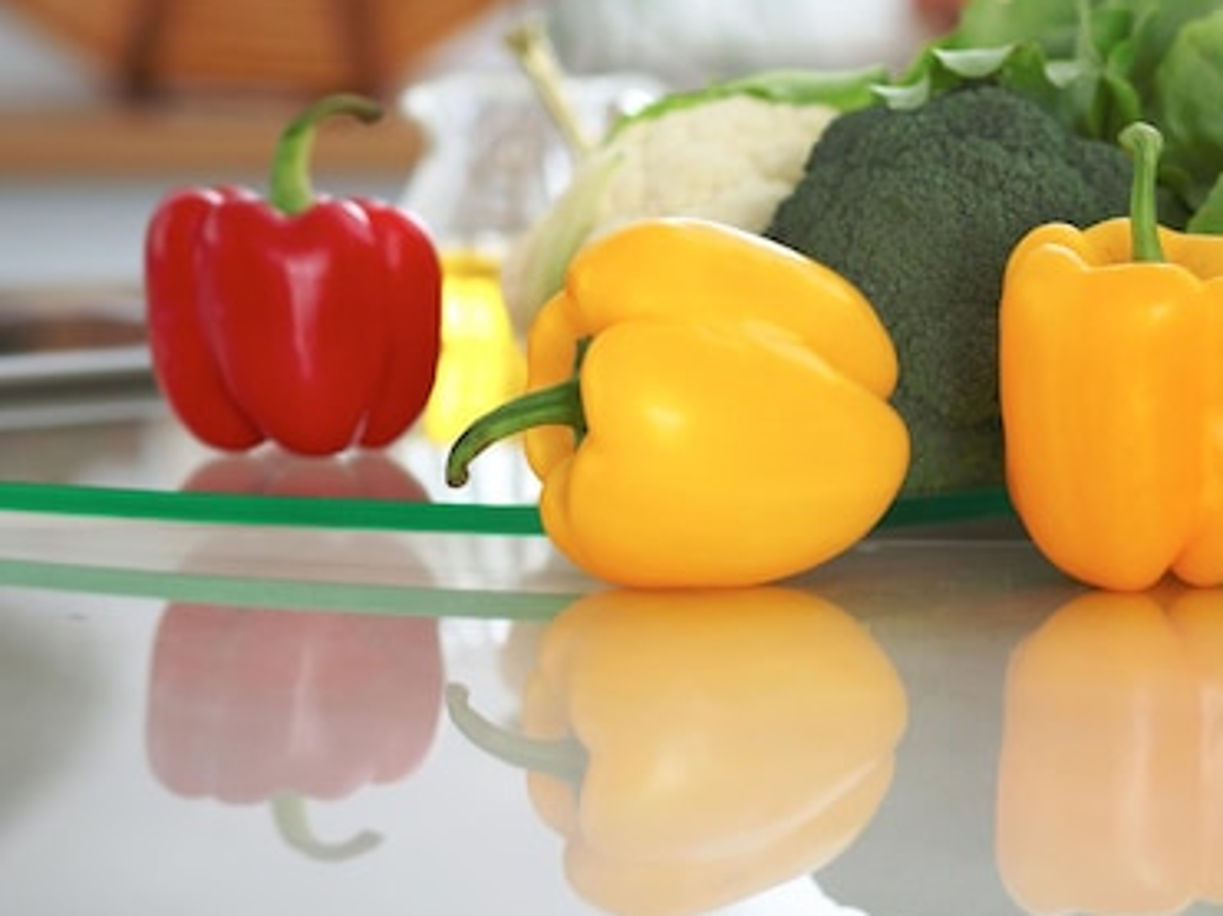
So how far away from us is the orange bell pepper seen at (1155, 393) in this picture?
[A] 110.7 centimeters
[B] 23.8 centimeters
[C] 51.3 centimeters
A
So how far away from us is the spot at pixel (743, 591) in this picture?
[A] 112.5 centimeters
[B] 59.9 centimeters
A
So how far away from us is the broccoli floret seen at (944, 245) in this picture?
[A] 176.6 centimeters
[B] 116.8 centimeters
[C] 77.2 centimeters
B
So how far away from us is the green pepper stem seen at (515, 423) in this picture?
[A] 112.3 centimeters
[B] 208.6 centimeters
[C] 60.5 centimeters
A
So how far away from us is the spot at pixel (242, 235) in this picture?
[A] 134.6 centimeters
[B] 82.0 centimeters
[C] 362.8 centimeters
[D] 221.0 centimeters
A
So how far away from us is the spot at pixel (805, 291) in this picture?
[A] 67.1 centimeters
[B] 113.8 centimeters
B
